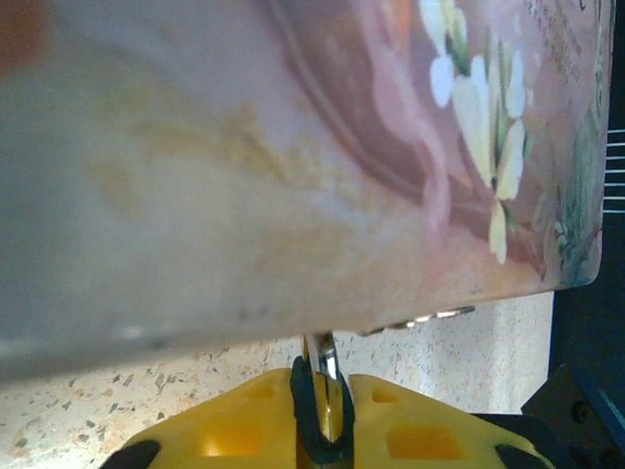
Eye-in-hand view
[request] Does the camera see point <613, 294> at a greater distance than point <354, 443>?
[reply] yes
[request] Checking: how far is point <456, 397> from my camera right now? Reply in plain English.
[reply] The range from the camera to point <456, 397> is 294 mm.
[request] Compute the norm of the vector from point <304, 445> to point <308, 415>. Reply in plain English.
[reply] Point <304, 445> and point <308, 415> sit about 6 mm from each other.
